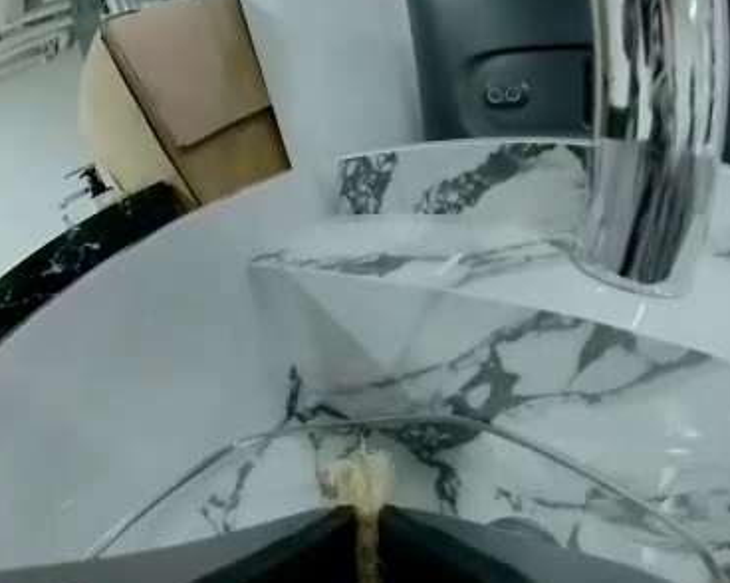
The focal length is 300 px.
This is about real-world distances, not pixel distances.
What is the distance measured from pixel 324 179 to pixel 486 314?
0.164 meters

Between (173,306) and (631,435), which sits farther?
(173,306)

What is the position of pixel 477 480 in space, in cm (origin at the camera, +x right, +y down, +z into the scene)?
(6.9, 11.2, 15.1)

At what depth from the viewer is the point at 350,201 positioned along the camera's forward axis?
216 millimetres

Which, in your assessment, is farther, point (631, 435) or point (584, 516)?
point (584, 516)

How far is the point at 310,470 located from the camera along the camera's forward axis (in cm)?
18.2

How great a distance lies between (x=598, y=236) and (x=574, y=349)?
0.042m

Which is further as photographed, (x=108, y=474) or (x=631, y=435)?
(x=108, y=474)

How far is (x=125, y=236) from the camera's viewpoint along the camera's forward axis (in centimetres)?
46.7

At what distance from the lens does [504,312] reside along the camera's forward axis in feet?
0.314

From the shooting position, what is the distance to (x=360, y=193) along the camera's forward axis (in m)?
0.208

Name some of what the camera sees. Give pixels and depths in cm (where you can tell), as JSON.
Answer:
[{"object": "thin tan scrubber", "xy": [360, 484], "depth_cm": 9.5}, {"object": "marble basin", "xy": [483, 326], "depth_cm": 10.4}, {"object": "faucet", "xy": [645, 68]}, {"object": "glass pot lid", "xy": [580, 496]}]

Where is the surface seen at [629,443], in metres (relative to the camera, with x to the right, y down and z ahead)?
(0.100, 0.051, 0.081)

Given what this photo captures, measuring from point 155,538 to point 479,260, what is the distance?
263mm

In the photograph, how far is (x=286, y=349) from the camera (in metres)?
0.219

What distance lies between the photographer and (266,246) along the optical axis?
19.5 cm

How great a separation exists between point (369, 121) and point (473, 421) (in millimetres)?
647

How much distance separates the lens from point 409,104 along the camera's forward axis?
71.1cm
